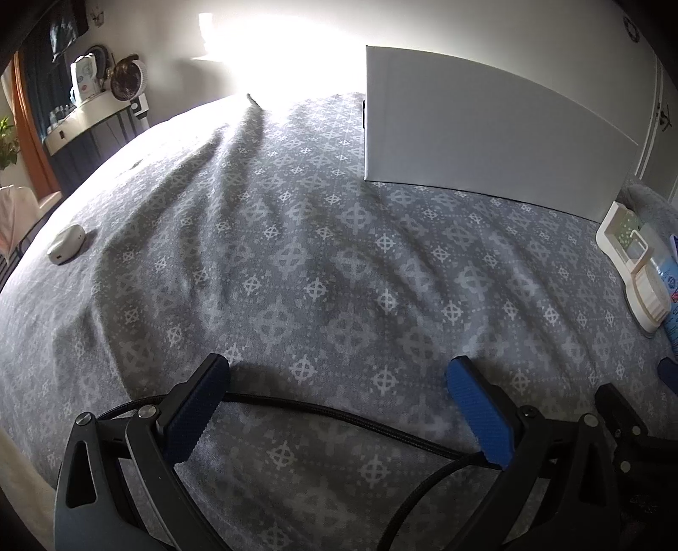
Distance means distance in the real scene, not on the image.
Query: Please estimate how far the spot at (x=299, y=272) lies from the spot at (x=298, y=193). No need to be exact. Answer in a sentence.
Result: In the real scene, the spot at (x=299, y=272) and the spot at (x=298, y=193) are separated by 3 inches, point to point.
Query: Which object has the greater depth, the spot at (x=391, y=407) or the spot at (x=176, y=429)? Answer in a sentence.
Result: Between the spot at (x=391, y=407) and the spot at (x=176, y=429), the more distant from the lens is the spot at (x=391, y=407).
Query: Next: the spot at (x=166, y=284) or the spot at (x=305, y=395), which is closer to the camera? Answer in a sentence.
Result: Of the spot at (x=305, y=395) and the spot at (x=166, y=284), the one nearer the lens is the spot at (x=305, y=395).
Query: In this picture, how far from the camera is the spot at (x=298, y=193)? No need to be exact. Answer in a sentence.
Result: From the lens, the spot at (x=298, y=193) is about 8 inches away.
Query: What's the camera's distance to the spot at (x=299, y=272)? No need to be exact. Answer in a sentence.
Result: The estimated depth of the spot at (x=299, y=272) from the camera is 6 inches.
